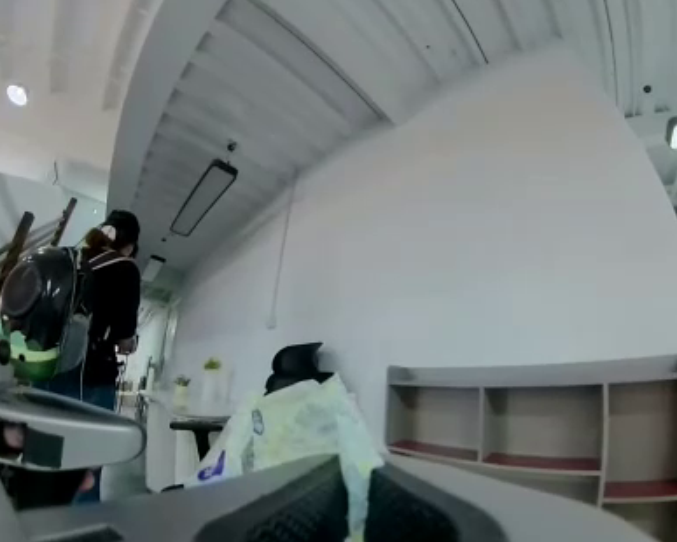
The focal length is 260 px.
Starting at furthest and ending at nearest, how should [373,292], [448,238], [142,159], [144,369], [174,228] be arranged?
[144,369] → [174,228] → [142,159] → [373,292] → [448,238]

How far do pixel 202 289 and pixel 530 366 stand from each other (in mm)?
3439

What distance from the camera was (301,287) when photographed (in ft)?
5.16

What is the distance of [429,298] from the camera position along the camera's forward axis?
3.155 ft

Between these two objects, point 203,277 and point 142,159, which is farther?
point 203,277

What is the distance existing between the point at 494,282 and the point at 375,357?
54.1 cm

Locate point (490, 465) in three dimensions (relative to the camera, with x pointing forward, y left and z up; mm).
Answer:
(498, -395, -486)

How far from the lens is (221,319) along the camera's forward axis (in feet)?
7.76

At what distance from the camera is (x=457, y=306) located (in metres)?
0.87

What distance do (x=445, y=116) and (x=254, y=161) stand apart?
4.874ft

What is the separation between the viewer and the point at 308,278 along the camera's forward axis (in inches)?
61.24

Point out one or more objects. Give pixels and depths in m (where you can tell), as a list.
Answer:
- wrapper (294,429)
- shelf (555,439): 0.490 m

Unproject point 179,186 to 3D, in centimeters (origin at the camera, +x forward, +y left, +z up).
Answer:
(236.7, 151.9, 86.0)

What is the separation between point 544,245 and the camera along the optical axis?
2.395 feet

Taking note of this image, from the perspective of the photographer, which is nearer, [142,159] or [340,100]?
[340,100]

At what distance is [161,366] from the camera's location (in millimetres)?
3938

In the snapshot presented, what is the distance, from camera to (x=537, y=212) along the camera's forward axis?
0.78 m

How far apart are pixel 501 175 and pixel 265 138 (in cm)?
164.3
